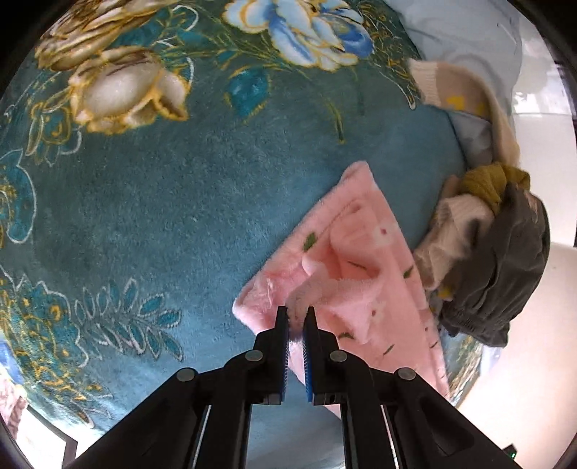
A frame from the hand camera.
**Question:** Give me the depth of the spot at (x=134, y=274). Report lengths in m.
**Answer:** About 0.114m.

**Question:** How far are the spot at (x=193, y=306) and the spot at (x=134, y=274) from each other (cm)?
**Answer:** They're about 4.5cm apart.

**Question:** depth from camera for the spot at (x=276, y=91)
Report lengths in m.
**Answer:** The camera is 0.132m from the spot at (x=276, y=91).

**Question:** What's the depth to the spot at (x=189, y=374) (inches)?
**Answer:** 2.6in or so.

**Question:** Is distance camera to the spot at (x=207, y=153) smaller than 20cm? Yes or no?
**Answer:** yes

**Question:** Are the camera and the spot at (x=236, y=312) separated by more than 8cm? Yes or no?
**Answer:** yes

